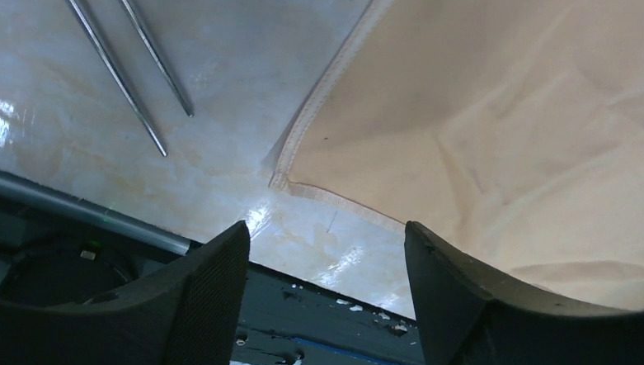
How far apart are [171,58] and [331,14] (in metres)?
0.072

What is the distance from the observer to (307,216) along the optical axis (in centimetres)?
22.7

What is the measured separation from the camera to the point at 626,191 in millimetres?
246

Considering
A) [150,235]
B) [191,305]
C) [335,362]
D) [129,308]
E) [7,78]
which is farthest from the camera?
[335,362]

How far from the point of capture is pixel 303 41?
159 millimetres

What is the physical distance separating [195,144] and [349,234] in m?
0.115

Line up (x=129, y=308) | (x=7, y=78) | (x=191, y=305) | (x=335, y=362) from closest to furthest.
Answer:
(x=129, y=308), (x=191, y=305), (x=7, y=78), (x=335, y=362)

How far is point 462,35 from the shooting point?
0.540 ft

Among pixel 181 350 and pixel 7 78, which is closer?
pixel 181 350

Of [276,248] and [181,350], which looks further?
[276,248]

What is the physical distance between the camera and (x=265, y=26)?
6.03 inches

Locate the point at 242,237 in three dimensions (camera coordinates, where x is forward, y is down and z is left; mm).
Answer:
(133, 20, 30)

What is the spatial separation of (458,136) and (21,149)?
227 millimetres

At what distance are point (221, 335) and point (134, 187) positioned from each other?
0.407ft

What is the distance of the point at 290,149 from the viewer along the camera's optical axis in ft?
0.634

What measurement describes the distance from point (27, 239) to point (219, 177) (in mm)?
112

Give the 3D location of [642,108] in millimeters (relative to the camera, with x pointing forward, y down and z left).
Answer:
(203, -43, -187)

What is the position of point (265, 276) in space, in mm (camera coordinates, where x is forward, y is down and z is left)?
(256, 67, 40)

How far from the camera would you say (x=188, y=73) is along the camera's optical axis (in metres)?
0.162

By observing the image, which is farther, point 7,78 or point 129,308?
point 7,78

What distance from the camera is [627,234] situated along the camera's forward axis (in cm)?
28.0

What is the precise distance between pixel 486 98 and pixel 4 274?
27.9cm

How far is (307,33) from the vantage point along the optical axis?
6.18 inches
